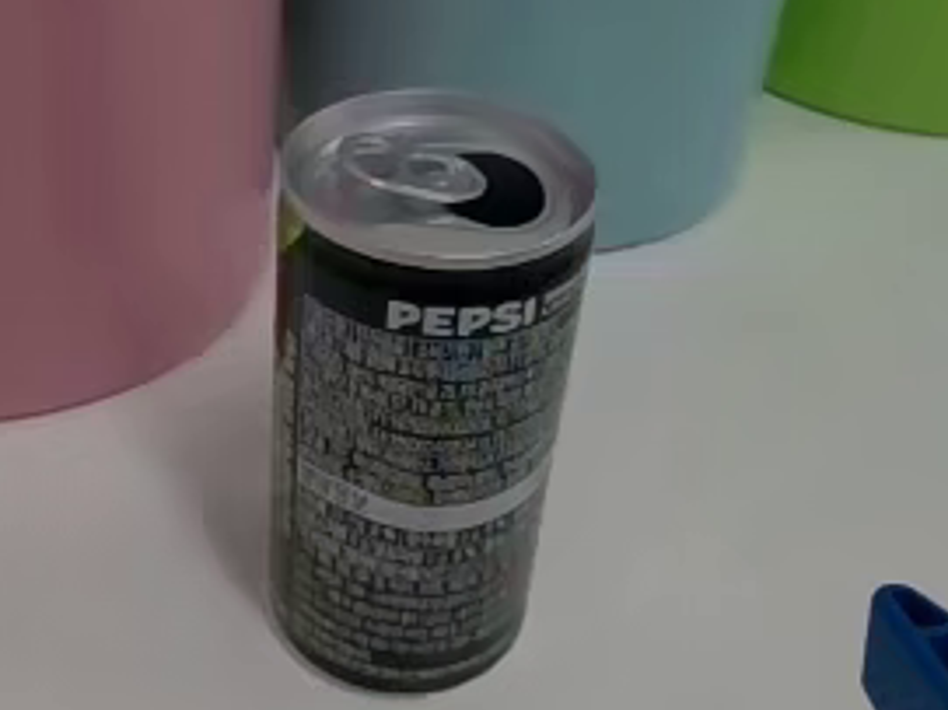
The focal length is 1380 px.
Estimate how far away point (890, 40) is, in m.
0.449
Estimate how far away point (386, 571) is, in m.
0.242
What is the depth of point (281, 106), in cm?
41.1
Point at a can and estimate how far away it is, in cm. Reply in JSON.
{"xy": [425, 288], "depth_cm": 20.7}
